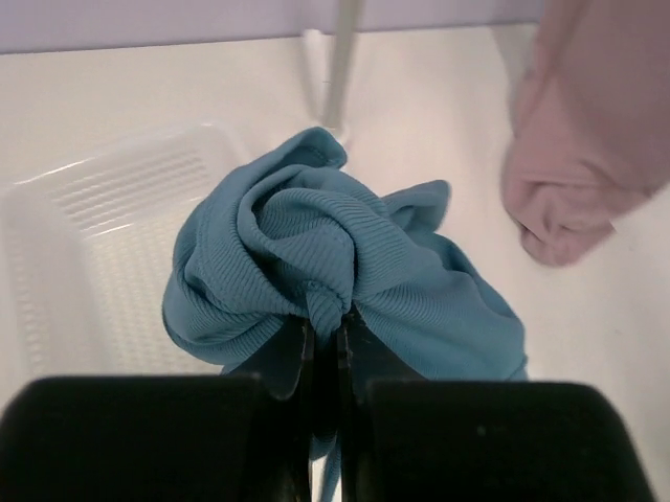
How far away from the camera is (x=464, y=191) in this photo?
564 millimetres

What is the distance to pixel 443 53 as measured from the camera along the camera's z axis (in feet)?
2.14

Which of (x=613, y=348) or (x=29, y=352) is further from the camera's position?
(x=613, y=348)

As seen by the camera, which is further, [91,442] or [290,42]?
[290,42]

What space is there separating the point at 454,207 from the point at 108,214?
0.44 m

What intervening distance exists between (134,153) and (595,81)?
554mm

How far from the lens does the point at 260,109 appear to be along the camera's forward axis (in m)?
0.59

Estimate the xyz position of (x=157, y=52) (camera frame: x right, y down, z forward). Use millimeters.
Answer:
(-274, -310, 619)

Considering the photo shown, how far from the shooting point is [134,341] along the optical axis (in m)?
0.46

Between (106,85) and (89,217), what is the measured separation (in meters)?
0.24

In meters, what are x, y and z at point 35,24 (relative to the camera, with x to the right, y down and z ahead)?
(-0.418, -0.319, 0.561)

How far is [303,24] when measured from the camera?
2.031ft

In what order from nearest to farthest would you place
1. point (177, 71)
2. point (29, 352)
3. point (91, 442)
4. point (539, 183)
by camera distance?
point (91, 442)
point (29, 352)
point (539, 183)
point (177, 71)

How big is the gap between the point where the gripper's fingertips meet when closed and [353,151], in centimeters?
46.0

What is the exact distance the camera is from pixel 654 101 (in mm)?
435

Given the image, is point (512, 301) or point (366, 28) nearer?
point (512, 301)

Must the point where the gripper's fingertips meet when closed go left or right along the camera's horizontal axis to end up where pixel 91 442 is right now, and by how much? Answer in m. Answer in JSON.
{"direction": "left", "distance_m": 0.017}

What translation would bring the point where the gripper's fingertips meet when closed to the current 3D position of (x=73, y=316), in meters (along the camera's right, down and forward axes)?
(-0.288, 0.049, 0.296)

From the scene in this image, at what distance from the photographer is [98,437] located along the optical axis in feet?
0.10

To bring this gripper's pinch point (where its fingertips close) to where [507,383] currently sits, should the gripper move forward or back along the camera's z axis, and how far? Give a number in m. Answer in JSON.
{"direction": "back", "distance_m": 0.113}

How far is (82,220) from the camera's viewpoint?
18.87 inches

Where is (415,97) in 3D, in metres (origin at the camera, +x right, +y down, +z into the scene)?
(0.119, -0.239, 0.618)

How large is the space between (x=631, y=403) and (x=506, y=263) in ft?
1.76

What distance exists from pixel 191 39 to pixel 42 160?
27.6 cm

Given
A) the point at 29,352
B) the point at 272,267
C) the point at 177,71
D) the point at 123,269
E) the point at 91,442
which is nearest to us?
the point at 91,442

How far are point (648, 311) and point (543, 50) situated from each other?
0.38 m

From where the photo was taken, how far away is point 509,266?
1.736 ft
